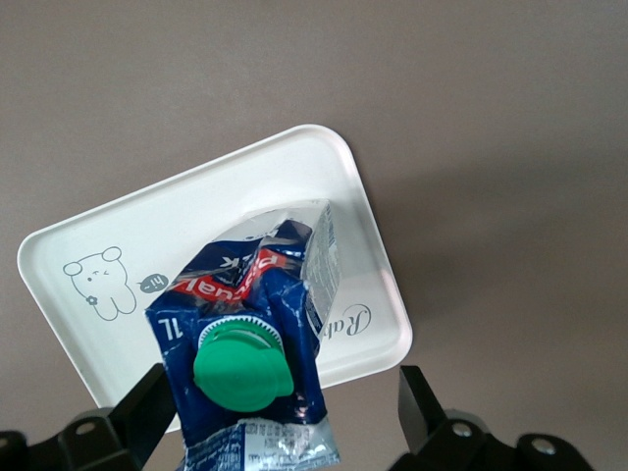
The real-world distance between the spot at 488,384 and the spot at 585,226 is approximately 16.0 centimetres.
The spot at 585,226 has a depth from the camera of 30.4 centimetres.
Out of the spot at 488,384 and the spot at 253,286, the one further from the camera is the spot at 488,384.
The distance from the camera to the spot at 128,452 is 9.4 centimetres.
